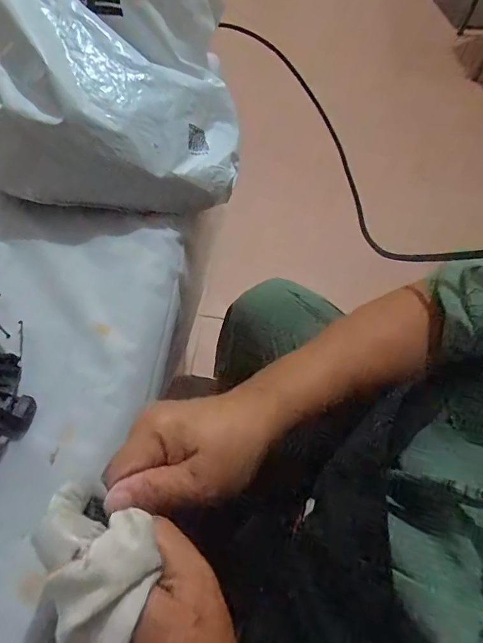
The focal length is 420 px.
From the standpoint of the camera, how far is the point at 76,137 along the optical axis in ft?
1.134

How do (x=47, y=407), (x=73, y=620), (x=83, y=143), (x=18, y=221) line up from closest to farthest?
(x=73, y=620), (x=47, y=407), (x=83, y=143), (x=18, y=221)

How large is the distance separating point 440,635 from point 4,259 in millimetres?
391

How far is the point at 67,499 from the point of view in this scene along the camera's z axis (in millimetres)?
220

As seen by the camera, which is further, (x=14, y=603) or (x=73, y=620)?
(x=14, y=603)

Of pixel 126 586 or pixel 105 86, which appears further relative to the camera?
pixel 105 86

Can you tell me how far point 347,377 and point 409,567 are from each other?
0.346ft

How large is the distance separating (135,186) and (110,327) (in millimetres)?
141

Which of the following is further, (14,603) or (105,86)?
(105,86)

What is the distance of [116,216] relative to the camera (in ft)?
1.319

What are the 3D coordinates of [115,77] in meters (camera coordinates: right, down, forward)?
(-0.118, -0.230, 0.351)

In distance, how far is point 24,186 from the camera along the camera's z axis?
378 millimetres

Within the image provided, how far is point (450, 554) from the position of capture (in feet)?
0.730

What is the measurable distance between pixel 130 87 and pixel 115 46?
0.050m

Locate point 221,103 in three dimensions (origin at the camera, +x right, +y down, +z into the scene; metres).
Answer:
(-0.023, -0.244, 0.432)

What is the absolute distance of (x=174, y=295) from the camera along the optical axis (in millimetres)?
393

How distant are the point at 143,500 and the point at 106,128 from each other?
29.8cm

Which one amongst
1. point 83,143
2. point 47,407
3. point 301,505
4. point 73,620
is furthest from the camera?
point 83,143

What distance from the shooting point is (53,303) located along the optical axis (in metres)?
0.349

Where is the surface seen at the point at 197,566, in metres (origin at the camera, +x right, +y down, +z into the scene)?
(-0.024, 0.116, 0.223)

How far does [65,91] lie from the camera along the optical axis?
326 millimetres

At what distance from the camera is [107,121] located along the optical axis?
1.128 ft

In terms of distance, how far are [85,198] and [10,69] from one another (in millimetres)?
134
